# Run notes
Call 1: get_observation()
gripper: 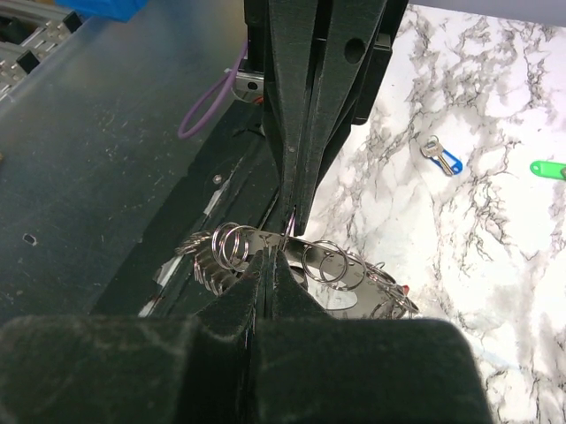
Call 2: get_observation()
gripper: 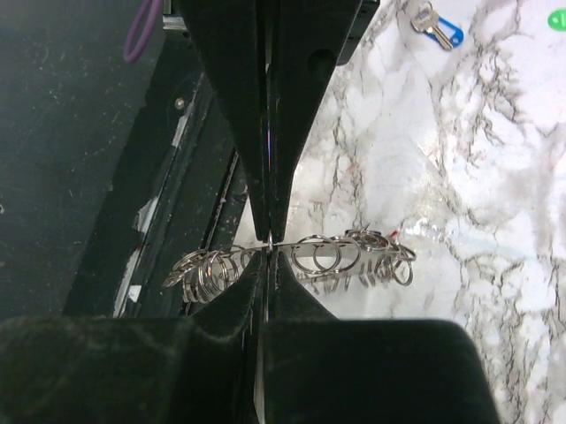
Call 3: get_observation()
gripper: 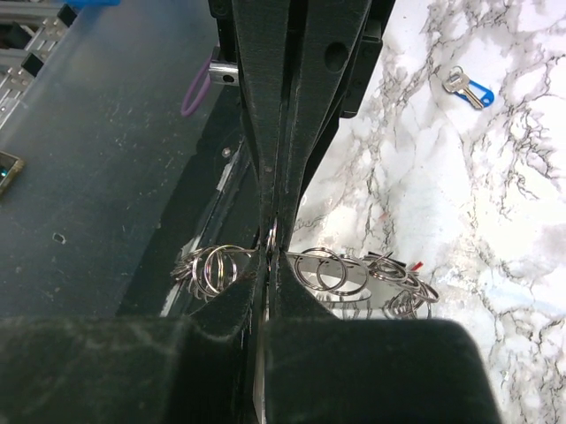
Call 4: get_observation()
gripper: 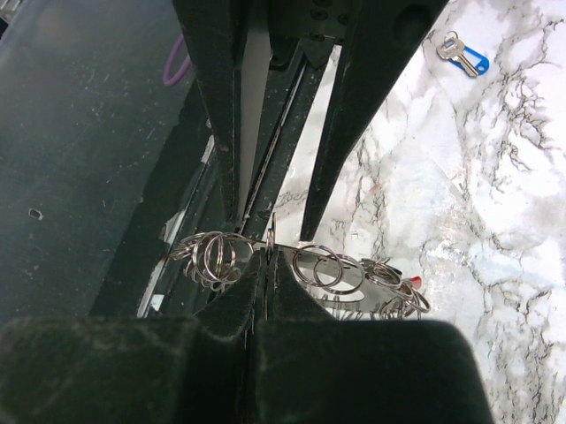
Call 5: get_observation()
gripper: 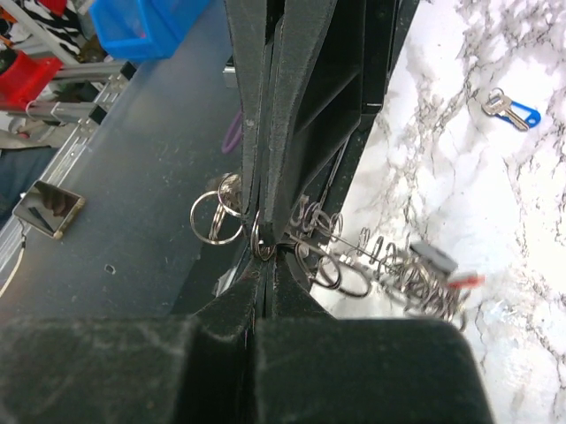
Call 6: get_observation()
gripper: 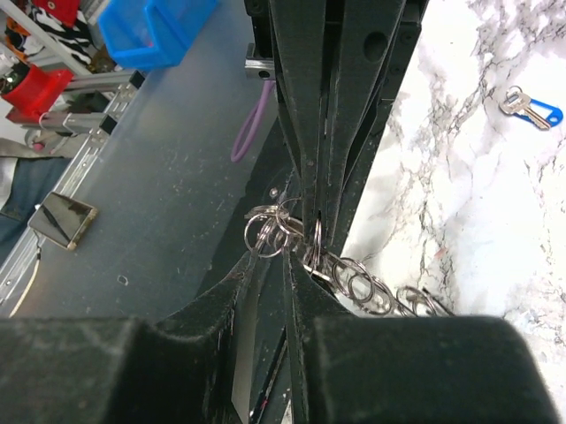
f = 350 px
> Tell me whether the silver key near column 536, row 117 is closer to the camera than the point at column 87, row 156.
yes
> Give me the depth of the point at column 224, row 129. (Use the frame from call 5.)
51.5 centimeters
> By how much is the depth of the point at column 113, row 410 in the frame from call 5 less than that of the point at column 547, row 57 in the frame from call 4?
30.7 centimeters
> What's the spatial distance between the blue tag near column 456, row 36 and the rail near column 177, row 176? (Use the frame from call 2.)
31.3 centimeters
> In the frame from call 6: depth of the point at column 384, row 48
11.7 centimeters
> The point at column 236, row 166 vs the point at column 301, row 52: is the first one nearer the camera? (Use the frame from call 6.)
no
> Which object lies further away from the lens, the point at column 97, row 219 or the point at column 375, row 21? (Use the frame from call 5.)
the point at column 97, row 219
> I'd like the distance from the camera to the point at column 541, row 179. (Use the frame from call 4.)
30.2 centimeters
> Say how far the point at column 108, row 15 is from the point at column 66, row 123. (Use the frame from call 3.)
23.0 centimeters
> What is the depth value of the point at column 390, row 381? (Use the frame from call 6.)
3.0 centimeters
